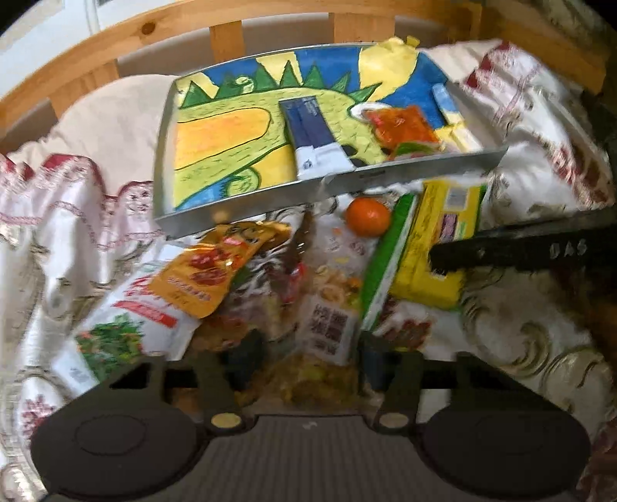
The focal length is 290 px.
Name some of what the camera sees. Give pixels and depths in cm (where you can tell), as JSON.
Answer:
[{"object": "orange-gold pouch", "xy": [216, 274], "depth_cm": 18.6}, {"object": "patterned bedspread", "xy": [532, 348], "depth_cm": 14.1}, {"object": "clear noodle packet", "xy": [328, 309]}]

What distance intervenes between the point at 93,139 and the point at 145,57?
147 mm

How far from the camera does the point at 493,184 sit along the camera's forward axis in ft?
0.757

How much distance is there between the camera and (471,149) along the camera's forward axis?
0.868 feet

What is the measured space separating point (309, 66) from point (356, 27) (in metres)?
0.134

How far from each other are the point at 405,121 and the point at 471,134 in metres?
0.087

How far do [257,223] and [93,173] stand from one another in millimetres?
202

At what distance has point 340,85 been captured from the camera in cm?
32.1

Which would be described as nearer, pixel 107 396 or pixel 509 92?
pixel 107 396

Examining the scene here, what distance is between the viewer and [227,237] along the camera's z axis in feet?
0.675

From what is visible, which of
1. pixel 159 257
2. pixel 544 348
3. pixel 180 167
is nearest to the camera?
pixel 544 348

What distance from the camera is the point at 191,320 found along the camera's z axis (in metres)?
0.159

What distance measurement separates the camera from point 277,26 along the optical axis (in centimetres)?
31.6

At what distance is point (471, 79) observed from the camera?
0.296 m

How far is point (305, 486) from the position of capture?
0.135 feet

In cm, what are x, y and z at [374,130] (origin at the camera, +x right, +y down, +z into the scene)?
(6.8, -14.7, 27.6)

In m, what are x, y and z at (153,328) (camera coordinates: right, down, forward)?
(-0.096, 0.036, 0.152)

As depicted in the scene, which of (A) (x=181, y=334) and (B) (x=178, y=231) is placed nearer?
(A) (x=181, y=334)
